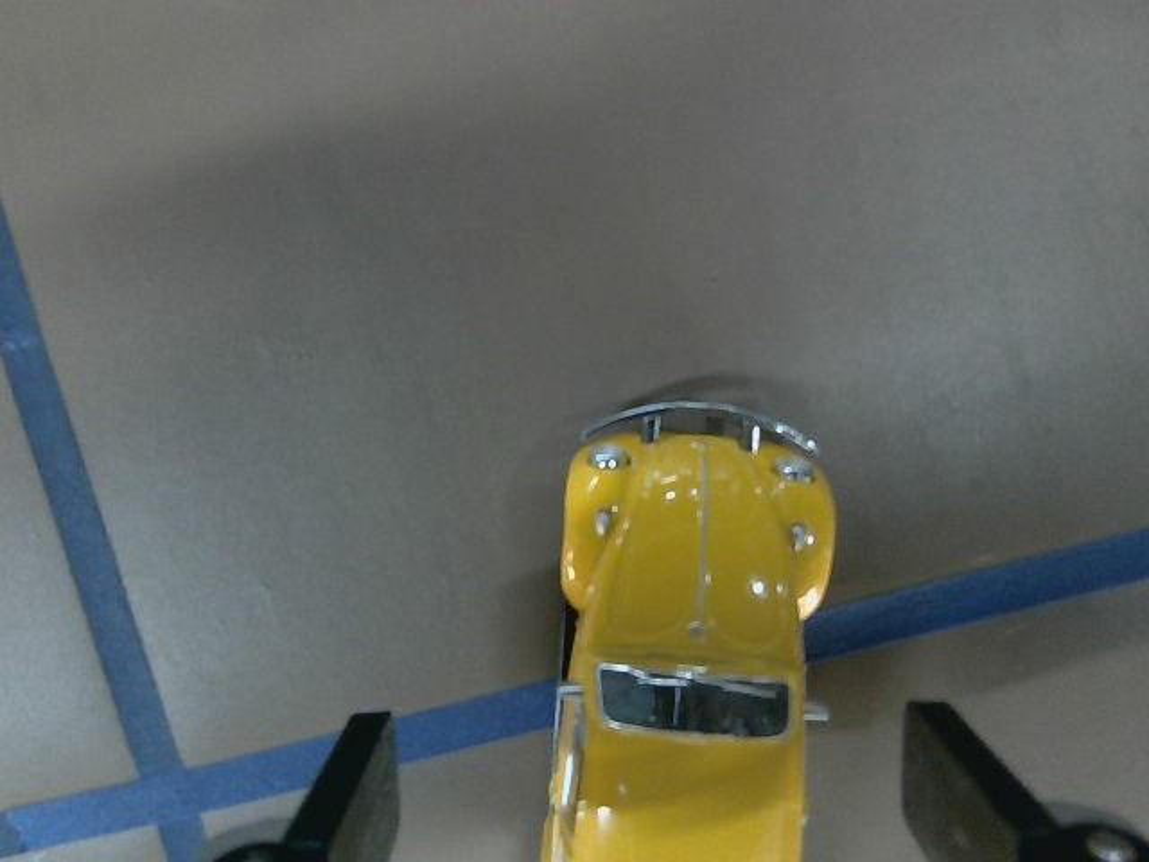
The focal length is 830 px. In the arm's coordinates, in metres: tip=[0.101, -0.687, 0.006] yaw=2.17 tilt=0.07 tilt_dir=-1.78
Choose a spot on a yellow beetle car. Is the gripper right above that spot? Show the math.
Yellow beetle car: pixel (701, 503)
Where the gripper would land: (643, 732)
Offset right in the picture ≈ 0.011 m
Offset up in the picture ≈ 0.046 m
Picture right, in the arm's axes = (cos(yaw), sin(yaw)) = (cos(2.17), sin(2.17)) = (-0.564, 0.826)
Picture up, in the arm's axes = (-sin(yaw), cos(yaw)) = (-0.826, -0.564)
Move = offset right * picture right + offset up * picture up = 0.011 * (-0.564, 0.826) + 0.046 * (-0.826, -0.564) = (-0.044, -0.017) m
Goal = tip + move = (0.101, -0.687) + (-0.044, -0.017) = (0.057, -0.704) m
Distance to move = sqrt((-0.044)^2 + (-0.017)^2) = 0.047 m
Lined up (within 0.02 m)? 0.047 >= 0.02, so no
